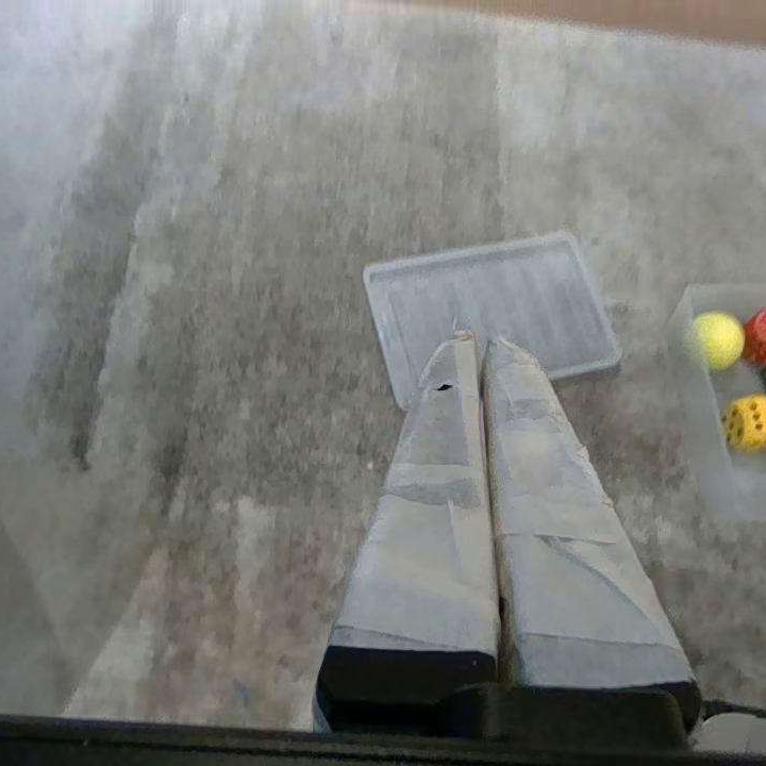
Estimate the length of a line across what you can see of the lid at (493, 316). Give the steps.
Physical size: about 27.7 cm
Opposite edges: (378, 337), (602, 297)
Size in pixels = sqrt((602 - 378)^2 + (337 - 297)^2) = 228 px
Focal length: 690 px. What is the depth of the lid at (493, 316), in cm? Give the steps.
Depth = focal length * physical size / size in pixels = 690 * 27.7 / 228 = 83.8 cm
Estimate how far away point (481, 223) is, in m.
0.862
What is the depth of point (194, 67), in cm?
91.7
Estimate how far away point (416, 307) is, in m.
0.809
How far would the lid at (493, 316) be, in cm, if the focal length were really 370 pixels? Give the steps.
Depth = focal length * physical size / size in pixels = 370 * 27.7 / 228 = 45.0 cm
